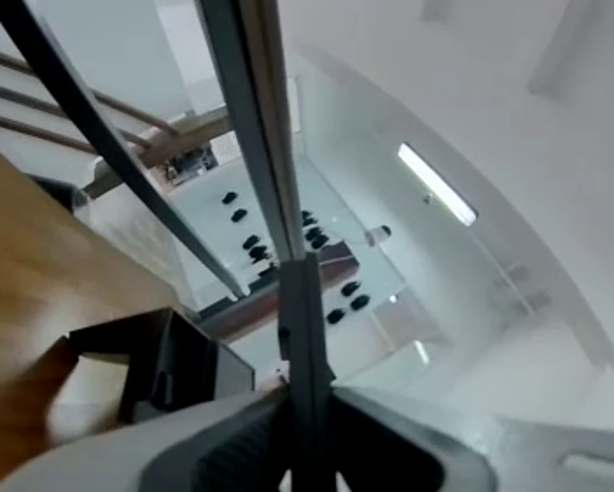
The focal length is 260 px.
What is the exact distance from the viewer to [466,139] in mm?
1547

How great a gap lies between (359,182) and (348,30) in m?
1.993

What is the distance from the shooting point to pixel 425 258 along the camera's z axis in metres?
3.285

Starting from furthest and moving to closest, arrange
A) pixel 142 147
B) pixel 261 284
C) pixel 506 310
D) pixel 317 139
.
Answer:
1. pixel 317 139
2. pixel 506 310
3. pixel 142 147
4. pixel 261 284

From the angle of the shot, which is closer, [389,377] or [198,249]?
[198,249]

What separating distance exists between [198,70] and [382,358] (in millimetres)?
4290

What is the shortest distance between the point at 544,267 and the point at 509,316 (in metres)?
2.180

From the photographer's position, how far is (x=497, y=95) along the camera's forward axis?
1675 millimetres

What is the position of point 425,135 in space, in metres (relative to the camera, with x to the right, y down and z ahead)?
(0.829, -0.776, 1.702)

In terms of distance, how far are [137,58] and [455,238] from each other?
373.7 cm

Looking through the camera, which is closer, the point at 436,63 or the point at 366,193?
the point at 436,63

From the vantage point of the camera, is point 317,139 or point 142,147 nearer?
point 142,147

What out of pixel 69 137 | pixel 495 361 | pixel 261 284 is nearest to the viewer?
pixel 261 284

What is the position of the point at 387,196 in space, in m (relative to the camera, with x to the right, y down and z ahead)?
(1.123, -0.690, 3.597)

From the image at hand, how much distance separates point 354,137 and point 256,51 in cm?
406.8

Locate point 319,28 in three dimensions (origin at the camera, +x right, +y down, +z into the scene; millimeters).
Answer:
(135, -2236, 2308)

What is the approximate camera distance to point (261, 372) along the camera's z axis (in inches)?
112.28

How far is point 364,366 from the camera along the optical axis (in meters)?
3.476

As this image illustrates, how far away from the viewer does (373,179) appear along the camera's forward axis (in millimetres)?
3715

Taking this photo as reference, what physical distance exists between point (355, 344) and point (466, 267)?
1.835 metres

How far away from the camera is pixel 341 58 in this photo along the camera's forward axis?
201.4cm

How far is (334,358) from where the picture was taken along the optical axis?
3568 mm

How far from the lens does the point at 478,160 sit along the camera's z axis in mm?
1466
